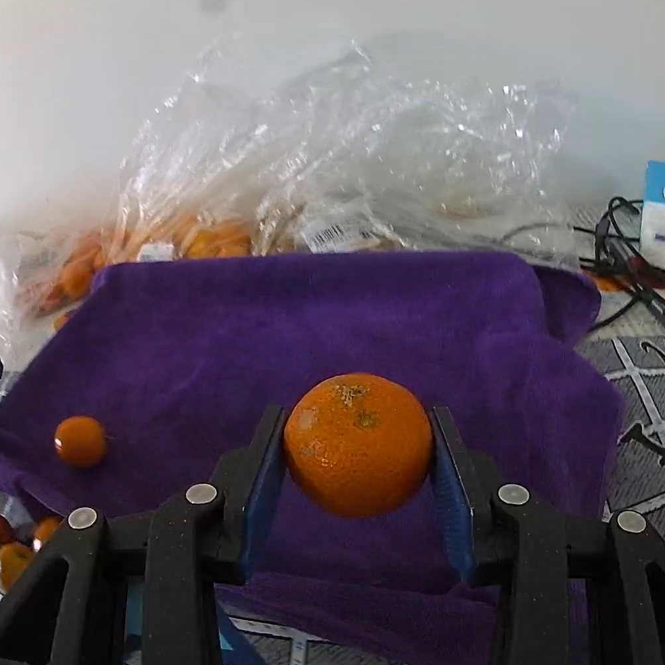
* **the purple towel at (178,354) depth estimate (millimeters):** 263
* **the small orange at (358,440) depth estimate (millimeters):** 93
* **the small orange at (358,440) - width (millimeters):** 37
